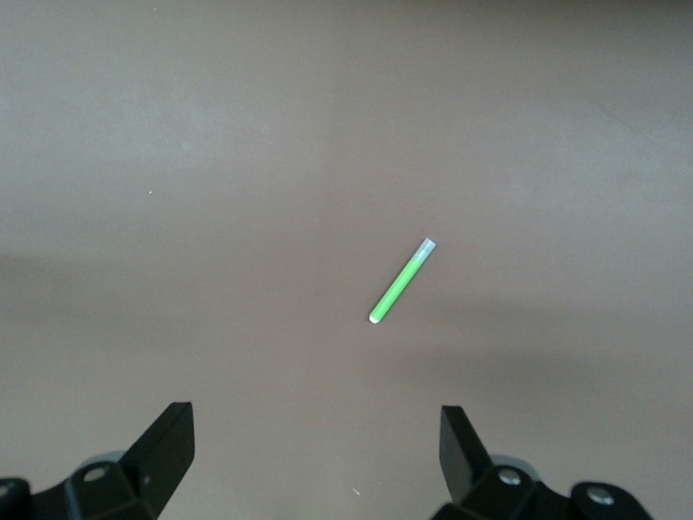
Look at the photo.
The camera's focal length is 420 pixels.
Query: Find the gripper displacement, left-right and up-down in the camera view, that aligns it with the green pen at (422, 254).
a. 11.0 centimeters to the right and 2.5 centimeters up
b. 11.0 centimeters to the right and 2.5 centimeters down
c. 11.0 centimeters to the left and 2.5 centimeters down
d. 11.0 centimeters to the left and 2.5 centimeters up
Result: a
Query: what's the forward distance to the green pen at (422, 254) from the fingertips along the approach axis
a. 38.5 centimeters
b. 68.9 centimeters
Result: a
